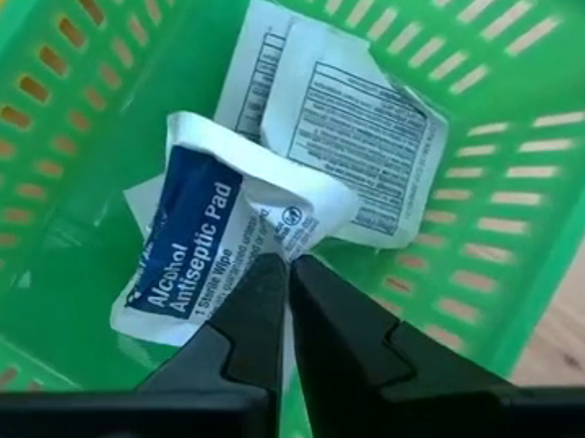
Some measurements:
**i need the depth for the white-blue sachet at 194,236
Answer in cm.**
11.8

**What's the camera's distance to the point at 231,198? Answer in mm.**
117

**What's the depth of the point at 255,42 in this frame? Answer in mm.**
136

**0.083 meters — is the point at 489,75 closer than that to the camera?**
no

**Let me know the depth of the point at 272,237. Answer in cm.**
11.9

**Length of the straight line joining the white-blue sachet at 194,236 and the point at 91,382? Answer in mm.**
60

